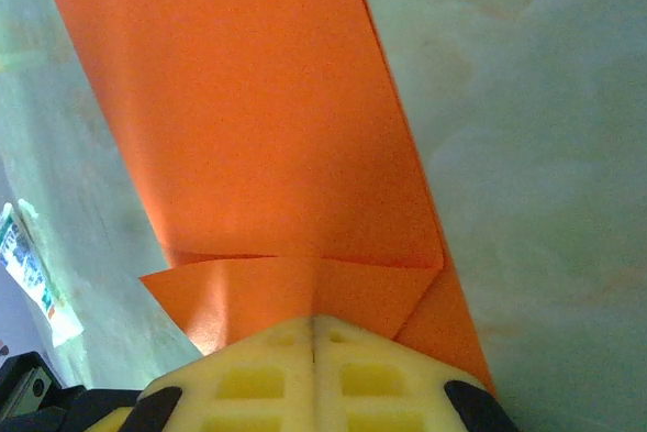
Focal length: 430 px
> How big is the gap between the gripper tips and the orange sheet at (220,26)?
6.8 centimeters
